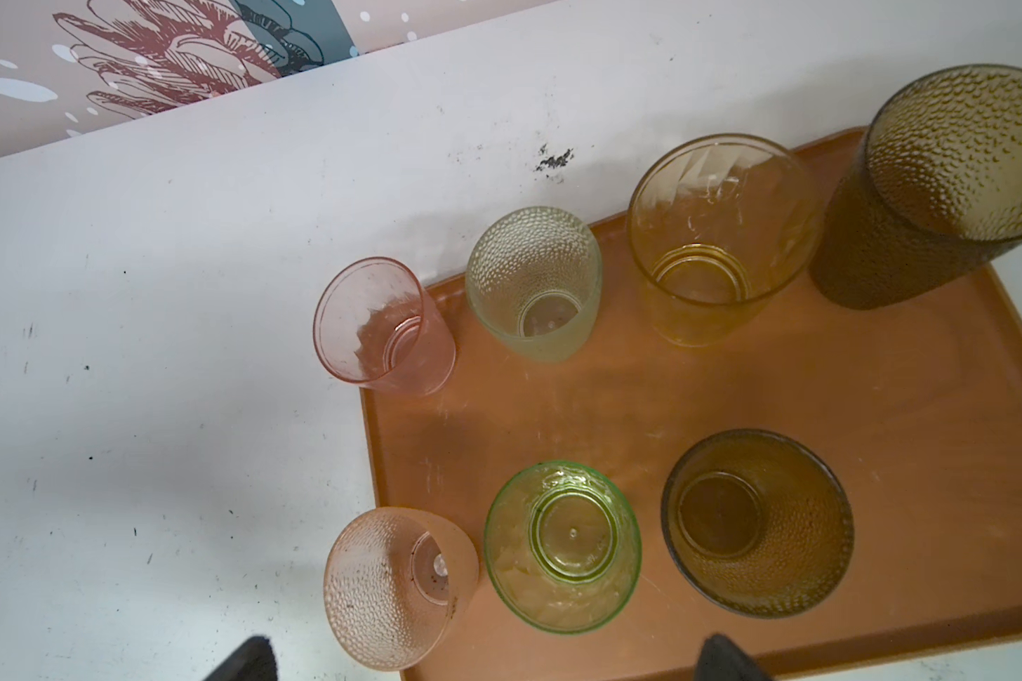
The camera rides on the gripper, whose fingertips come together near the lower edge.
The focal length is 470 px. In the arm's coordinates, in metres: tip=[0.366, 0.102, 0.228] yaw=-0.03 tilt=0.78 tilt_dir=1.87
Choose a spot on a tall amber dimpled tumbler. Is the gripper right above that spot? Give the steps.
Tall amber dimpled tumbler: pixel (740, 177)
Going straight down, the gripper lands at: (588, 568)
Error right in the picture ≈ 0.094 m
Error up in the picture ≈ 0.182 m
Picture right, in the arm's axes = (cos(yaw), sin(yaw)) = (cos(-0.03), sin(-0.03)) = (1.000, -0.030)
Picture up, in the arm's axes = (-sin(yaw), cos(yaw)) = (0.030, 1.000)
Move = error right × picture right + error up × picture up = 0.094 × (1.000, -0.030) + 0.182 × (0.030, 1.000) = (0.099, 0.179) m
Target = tip + move = (0.366, 0.102) + (0.099, 0.179) = (0.465, 0.281) m
Distance to move = √(0.099² + 0.179²) = 0.205 m
Lined up (within 0.02 m)? 0.205 ≥ 0.02, so no
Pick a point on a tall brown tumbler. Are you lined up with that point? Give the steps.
Tall brown tumbler: pixel (974, 166)
Going straight down, the gripper lands at: (588, 568)
Error right in the picture ≈ 0.196 m
Error up in the picture ≈ 0.175 m
Picture right, in the arm's axes = (cos(yaw), sin(yaw)) = (cos(-0.03), sin(-0.03)) = (1.000, -0.030)
Picture up, in the arm's axes = (-sin(yaw), cos(yaw)) = (0.030, 1.000)
Move = error right × picture right + error up × picture up = 0.196 × (1.000, -0.030) + 0.175 × (0.030, 1.000) = (0.201, 0.169) m
Target = tip + move = (0.366, 0.102) + (0.201, 0.169) = (0.567, 0.271) m
Distance to move = √(0.201² + 0.169²) = 0.263 m
Lined up (within 0.02 m)? 0.263 ≥ 0.02, so no
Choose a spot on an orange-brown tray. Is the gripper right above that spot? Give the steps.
Orange-brown tray: pixel (997, 543)
Going straight down, the gripper lands at: (588, 568)
Error right in the picture ≈ 0.205 m
Error up in the picture ≈ 0.013 m
Picture right, in the arm's axes = (cos(yaw), sin(yaw)) = (cos(-0.03), sin(-0.03)) = (1.000, -0.030)
Picture up, in the arm's axes = (-sin(yaw), cos(yaw)) = (0.030, 1.000)
Move = error right × picture right + error up × picture up = 0.205 × (1.000, -0.030) + 0.013 × (0.030, 1.000) = (0.205, 0.007) m
Target = tip + move = (0.366, 0.102) + (0.205, 0.007) = (0.571, 0.109) m
Distance to move = √(0.205² + 0.007²) = 0.205 m
Lined up (within 0.02 m)? 0.205 ≥ 0.02, so no
